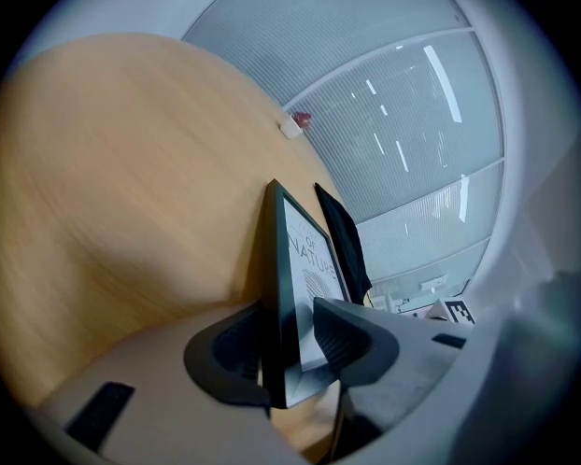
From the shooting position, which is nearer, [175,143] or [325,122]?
[175,143]

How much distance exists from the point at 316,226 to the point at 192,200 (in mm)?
148

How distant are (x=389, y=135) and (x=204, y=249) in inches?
45.61

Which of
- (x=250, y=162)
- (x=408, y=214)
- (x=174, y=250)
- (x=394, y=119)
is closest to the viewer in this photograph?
(x=174, y=250)

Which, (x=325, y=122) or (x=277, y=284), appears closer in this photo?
(x=277, y=284)

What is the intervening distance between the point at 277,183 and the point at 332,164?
947 millimetres

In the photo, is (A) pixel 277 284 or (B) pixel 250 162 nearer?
(A) pixel 277 284

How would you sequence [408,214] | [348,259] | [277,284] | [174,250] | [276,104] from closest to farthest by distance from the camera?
1. [174,250]
2. [277,284]
3. [348,259]
4. [276,104]
5. [408,214]

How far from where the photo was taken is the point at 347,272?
30.1 centimetres

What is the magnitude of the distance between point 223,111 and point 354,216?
1216mm

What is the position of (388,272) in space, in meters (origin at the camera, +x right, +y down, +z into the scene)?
(1.261, 0.513, 1.577)

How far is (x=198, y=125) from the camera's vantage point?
0.382 ft

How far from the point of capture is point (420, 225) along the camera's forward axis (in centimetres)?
105.9

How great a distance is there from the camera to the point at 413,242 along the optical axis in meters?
1.198

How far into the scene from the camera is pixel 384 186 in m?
0.947

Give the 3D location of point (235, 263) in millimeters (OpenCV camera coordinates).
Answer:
(-43, 25, 105)

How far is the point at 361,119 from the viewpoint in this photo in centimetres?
70.4

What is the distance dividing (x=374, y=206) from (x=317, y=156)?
2.434 feet

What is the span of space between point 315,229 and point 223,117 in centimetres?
21.1

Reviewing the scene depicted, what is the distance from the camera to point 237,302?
0.307 feet

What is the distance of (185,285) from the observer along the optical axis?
70mm

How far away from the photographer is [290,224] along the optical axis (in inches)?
5.72

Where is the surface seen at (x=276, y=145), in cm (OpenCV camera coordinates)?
(-3.0, -18.5, 26.9)
